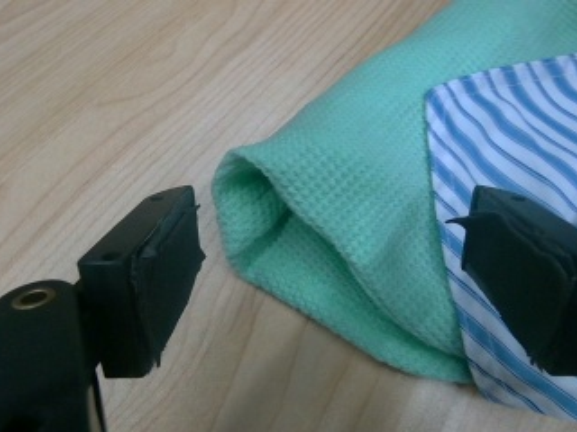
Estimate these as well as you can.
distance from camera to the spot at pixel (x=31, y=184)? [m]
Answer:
0.143m
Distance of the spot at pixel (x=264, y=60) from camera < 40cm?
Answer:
Yes
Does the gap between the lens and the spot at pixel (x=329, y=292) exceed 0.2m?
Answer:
No
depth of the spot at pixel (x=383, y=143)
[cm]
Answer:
11.9cm
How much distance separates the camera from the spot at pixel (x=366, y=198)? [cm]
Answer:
11.2cm
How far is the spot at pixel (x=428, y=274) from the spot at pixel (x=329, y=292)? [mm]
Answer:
31mm
